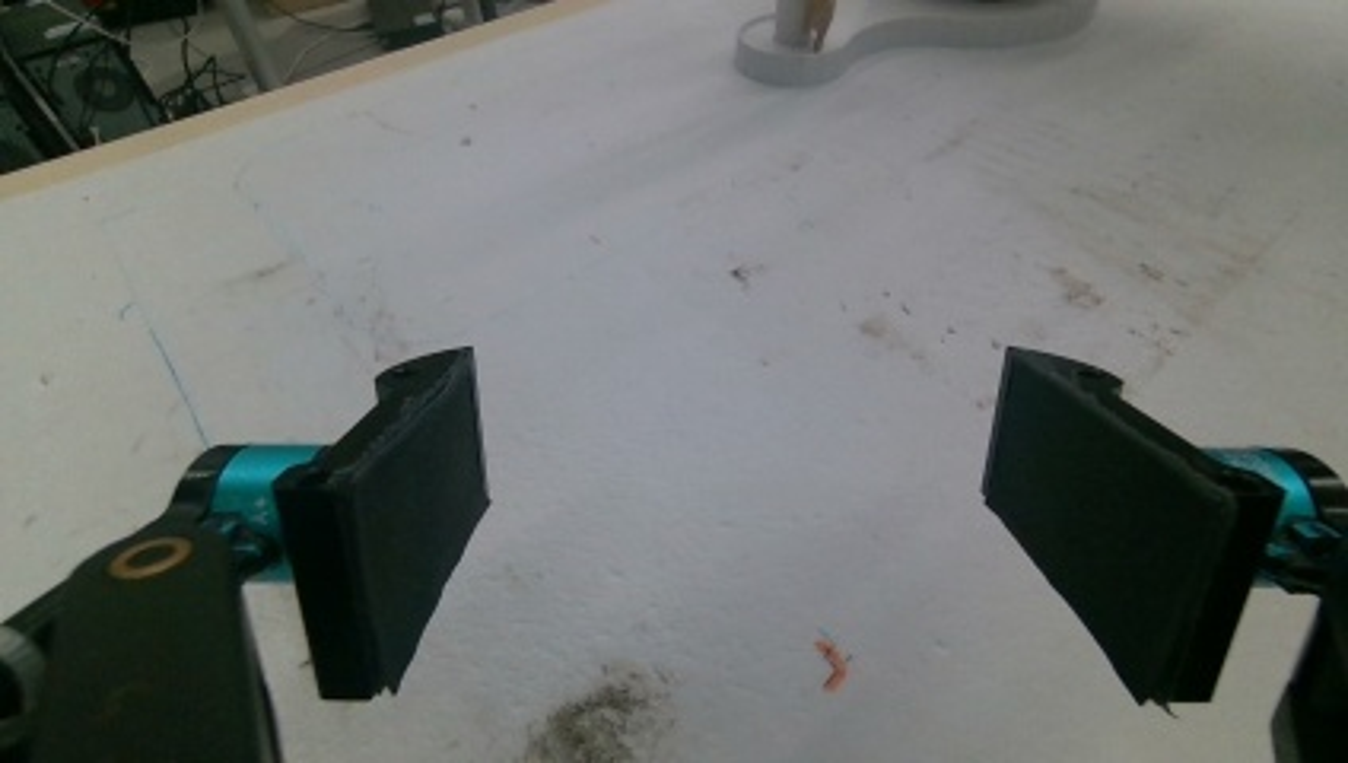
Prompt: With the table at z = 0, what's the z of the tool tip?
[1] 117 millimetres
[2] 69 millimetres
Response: 2

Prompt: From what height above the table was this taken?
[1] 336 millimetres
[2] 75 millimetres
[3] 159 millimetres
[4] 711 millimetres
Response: 3

